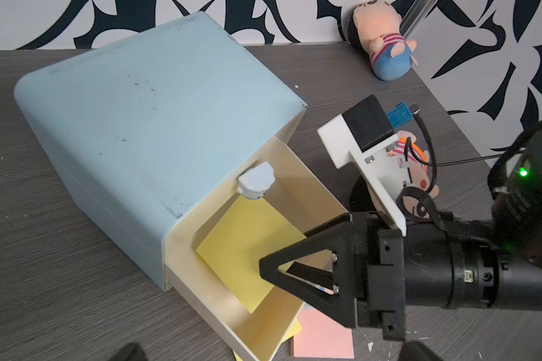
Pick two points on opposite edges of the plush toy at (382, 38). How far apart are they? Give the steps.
Real span ≈ 17.2 cm
Endpoints: (357, 6), (408, 70)
Span in the image = √((408 − 357)² + (70 − 6)²) = 82 px
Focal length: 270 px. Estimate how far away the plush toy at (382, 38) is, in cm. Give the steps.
Depth = focal length × real span ÷ span in the image = 270 × 17.2 ÷ 82 = 56.6 cm
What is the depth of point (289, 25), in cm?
57.2
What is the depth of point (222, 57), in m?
0.23
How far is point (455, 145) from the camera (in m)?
0.62
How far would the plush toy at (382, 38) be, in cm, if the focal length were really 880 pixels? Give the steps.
Depth = focal length × real span ÷ span in the image = 880 × 17.2 ÷ 82 = 184.6 cm
